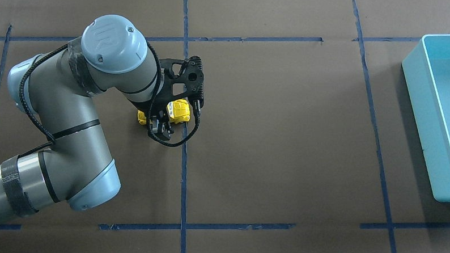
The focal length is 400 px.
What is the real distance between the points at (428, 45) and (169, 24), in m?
0.545
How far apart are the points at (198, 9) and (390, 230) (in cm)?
60.7
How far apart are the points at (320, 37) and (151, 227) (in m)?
0.550
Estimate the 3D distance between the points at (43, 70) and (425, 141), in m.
0.732
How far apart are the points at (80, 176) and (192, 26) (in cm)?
48.2
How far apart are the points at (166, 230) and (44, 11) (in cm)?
56.5
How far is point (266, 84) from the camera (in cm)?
86.0
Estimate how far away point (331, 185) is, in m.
0.788
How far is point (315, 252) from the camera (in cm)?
74.2
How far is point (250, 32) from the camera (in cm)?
90.4
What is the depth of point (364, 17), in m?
0.926
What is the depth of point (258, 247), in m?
0.742
